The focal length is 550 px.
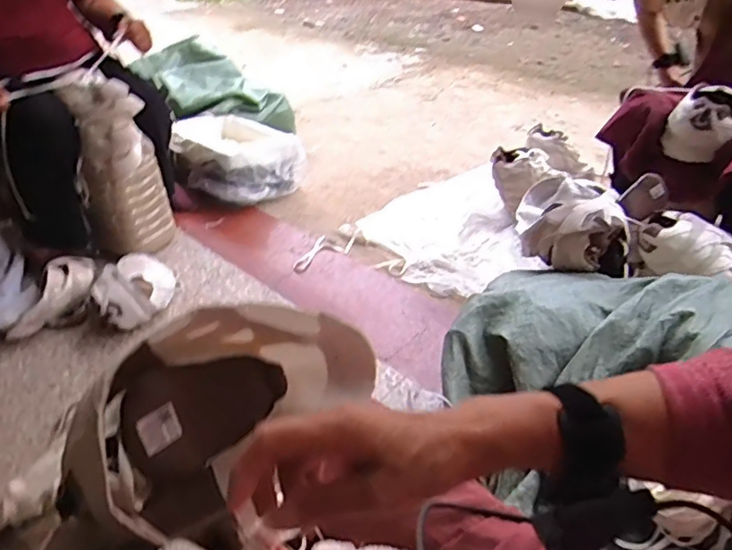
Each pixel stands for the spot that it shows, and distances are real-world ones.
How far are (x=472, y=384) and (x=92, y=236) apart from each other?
1.073m

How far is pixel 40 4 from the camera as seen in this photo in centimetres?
137.6

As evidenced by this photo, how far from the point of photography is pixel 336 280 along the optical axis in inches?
54.00

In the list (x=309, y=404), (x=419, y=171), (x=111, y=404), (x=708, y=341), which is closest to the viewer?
(x=111, y=404)

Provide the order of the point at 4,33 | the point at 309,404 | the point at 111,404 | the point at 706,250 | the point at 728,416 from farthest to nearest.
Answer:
the point at 4,33 → the point at 706,250 → the point at 309,404 → the point at 111,404 → the point at 728,416

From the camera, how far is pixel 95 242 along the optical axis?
1.454 meters

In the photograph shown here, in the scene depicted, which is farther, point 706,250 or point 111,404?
point 706,250

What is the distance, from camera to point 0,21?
1309mm

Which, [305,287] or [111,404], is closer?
[111,404]

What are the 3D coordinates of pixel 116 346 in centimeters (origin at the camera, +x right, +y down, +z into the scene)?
(-55.0, 15.8, 120.8)

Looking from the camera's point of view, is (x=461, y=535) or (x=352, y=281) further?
(x=352, y=281)

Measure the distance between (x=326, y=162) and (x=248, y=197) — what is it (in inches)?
20.39

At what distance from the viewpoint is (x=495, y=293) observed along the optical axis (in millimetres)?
1027

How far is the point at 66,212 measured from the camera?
138.2cm

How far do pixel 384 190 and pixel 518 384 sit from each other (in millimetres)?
1121

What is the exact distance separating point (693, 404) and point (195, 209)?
4.892ft

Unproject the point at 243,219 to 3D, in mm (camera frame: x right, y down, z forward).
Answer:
(-358, -163, 1599)

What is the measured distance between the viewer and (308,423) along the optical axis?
0.303 m

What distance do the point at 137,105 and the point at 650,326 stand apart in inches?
46.31

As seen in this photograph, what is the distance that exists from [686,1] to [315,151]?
125.1 centimetres

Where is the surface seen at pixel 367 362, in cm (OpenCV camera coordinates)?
(0.1, 6.5, 40.6)

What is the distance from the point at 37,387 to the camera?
3.726ft

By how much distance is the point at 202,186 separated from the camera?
1.618 meters
